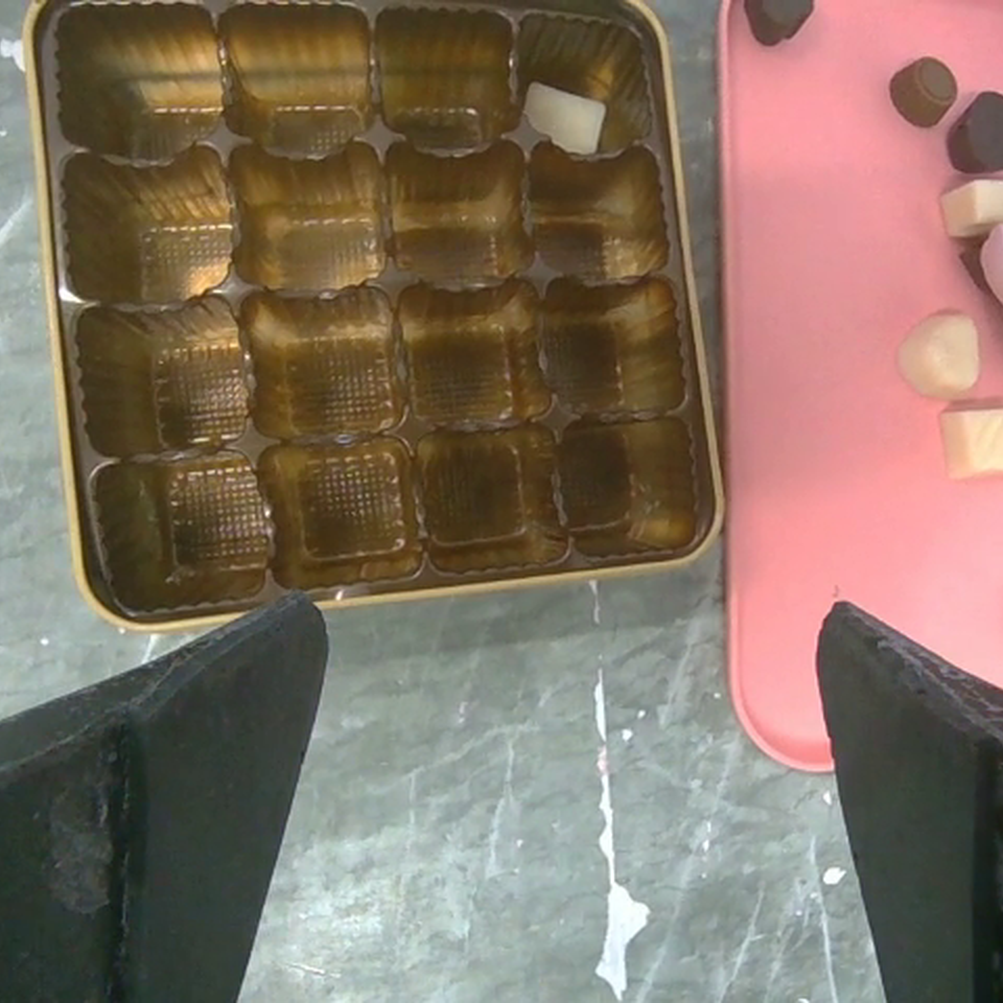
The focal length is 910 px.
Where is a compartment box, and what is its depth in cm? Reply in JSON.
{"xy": [370, 314], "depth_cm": 28.9}
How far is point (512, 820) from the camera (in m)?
0.31
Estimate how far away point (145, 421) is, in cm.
27.7
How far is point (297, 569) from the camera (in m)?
0.28
